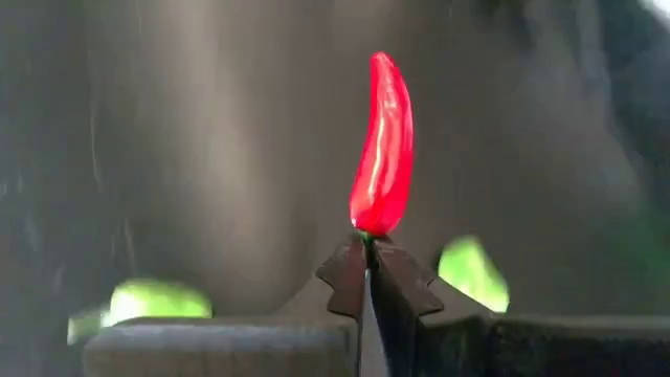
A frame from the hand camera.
* **line length the red pepper at [382, 147] to the point at [227, 43]:** 0.138 m
* **the point at [580, 62] depth (from camera):** 0.260 m
* **farther from camera (the point at [17, 181] vs the red pepper at [382, 147]):** The point at [17, 181]
